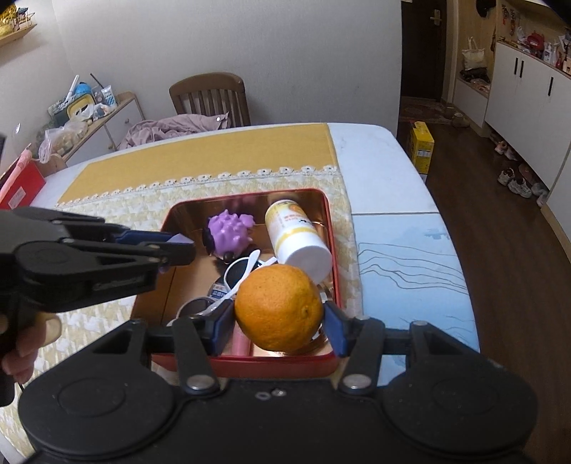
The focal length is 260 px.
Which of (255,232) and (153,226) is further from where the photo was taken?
(153,226)

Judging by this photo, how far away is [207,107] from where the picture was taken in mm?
1097

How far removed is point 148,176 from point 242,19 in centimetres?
86.6

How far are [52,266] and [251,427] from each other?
109mm

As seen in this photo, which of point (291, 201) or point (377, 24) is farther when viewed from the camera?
point (377, 24)

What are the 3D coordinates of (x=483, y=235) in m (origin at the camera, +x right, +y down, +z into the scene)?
(1.104, -0.044, 1.135)

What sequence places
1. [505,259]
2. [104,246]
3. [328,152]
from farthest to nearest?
[505,259] > [328,152] > [104,246]

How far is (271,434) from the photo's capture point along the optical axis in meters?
0.042

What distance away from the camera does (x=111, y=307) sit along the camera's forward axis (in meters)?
0.289

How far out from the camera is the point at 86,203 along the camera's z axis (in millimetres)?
470

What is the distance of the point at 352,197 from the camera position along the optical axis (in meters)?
0.361

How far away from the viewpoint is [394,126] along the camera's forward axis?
1157 millimetres

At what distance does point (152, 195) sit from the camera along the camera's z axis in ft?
1.417

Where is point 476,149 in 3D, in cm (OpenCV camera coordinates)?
(163.6, -78.6, 166.3)

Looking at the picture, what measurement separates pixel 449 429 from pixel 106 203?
57.4 centimetres

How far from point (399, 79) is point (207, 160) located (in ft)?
3.400

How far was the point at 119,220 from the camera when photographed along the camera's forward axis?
40.2 cm

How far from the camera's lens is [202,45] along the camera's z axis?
88.4 centimetres

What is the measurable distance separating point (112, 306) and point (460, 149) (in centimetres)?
231.4

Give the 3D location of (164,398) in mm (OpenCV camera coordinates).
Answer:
(-25, 34, 47)

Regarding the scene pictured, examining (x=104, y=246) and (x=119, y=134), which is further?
(x=119, y=134)

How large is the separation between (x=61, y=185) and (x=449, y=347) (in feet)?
2.961

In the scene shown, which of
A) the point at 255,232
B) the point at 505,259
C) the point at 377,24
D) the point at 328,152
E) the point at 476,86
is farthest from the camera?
the point at 476,86
